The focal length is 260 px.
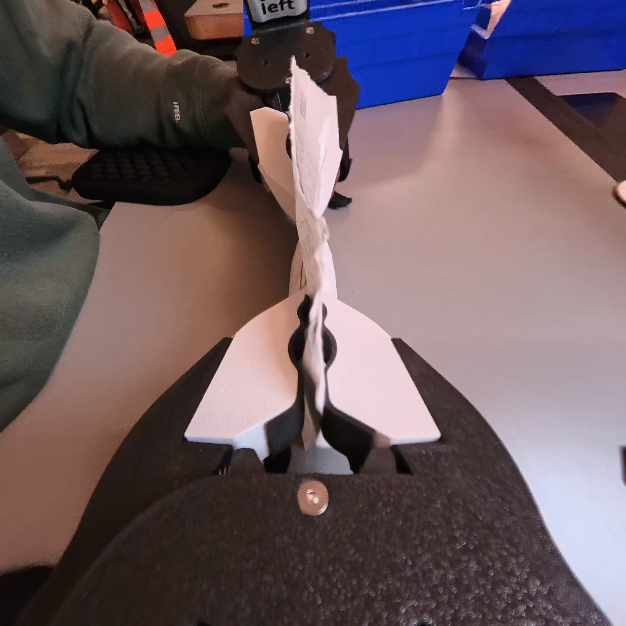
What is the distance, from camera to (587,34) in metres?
0.392

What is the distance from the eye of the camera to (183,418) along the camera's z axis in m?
0.068

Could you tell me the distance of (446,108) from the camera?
393mm

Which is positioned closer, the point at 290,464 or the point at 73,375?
the point at 290,464

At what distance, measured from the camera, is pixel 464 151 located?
32.9 centimetres

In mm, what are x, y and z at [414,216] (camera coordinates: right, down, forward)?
(104, -98, 268)

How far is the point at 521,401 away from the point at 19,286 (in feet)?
1.168

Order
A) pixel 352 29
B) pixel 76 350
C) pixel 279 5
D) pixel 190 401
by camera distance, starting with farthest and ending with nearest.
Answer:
pixel 352 29 > pixel 76 350 > pixel 279 5 > pixel 190 401

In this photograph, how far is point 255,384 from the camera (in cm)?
7.7

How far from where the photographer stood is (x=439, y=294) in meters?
0.217

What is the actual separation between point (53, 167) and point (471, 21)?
7.584ft

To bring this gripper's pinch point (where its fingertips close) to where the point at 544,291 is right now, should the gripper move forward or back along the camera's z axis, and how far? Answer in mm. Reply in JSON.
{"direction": "forward", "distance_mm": 69}

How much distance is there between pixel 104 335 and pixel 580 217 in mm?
447

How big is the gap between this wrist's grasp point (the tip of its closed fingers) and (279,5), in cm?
20.5

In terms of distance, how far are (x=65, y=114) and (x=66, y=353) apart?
292mm

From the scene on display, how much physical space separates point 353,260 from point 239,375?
0.185 metres

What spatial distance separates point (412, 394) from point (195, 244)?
0.254m

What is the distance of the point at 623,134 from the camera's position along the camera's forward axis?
0.333m

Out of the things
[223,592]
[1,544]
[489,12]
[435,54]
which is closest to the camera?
[223,592]

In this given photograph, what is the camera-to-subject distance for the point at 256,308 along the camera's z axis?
0.218 m

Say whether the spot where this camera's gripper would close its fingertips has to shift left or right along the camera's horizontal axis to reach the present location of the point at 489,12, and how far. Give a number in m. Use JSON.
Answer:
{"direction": "right", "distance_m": 0.295}

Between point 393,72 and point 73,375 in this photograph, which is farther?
point 393,72

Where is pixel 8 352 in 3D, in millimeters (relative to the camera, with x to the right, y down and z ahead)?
(-199, 26, 172)

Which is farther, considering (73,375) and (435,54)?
(435,54)

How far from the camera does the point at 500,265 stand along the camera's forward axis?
0.756 ft

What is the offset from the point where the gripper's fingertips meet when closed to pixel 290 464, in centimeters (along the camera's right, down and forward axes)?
(-1.3, 9.9, 1.3)

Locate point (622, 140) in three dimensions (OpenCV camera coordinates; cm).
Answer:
(38.5, -21.5, 32.7)
